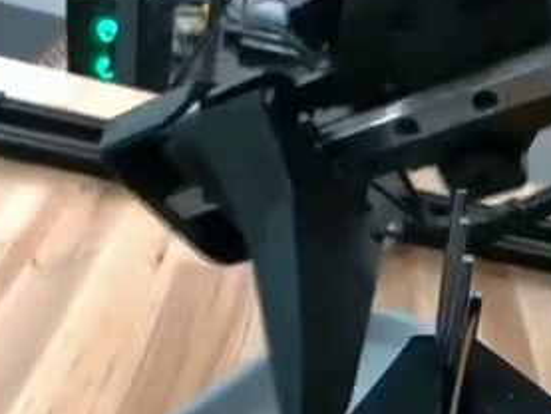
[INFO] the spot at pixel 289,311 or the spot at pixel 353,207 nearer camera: the spot at pixel 289,311
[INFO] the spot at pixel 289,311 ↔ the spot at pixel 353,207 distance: 52 millimetres
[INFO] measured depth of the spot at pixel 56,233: 544 millimetres
